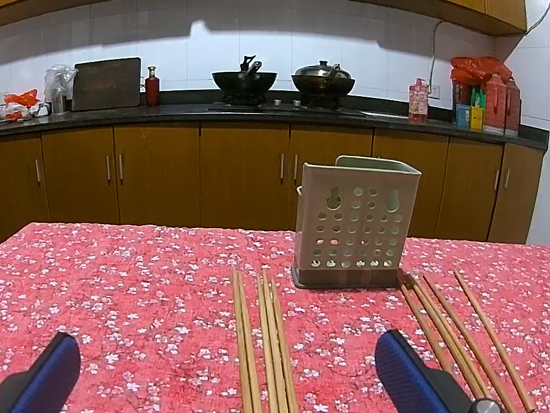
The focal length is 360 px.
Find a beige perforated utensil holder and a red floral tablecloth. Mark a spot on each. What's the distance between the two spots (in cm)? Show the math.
Beige perforated utensil holder: pixel (356, 226), depth ≈ 37.5 cm
Red floral tablecloth: pixel (145, 311), depth ≈ 35.6 cm
Gap in the image plane ≈ 24.4 cm
Depth gap = 37.5 - 35.6 = 1.9 cm
Distance = √(gap in the image plane² + depth gap²) = √(24.4² + 1.9²) = 24.5 cm
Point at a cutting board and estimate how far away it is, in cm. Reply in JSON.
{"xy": [107, 83], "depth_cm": 184.3}
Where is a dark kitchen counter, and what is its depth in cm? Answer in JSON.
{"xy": [173, 112], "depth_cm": 148.5}
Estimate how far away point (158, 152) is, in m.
1.489
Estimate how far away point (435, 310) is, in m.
0.350
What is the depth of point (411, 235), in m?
1.617
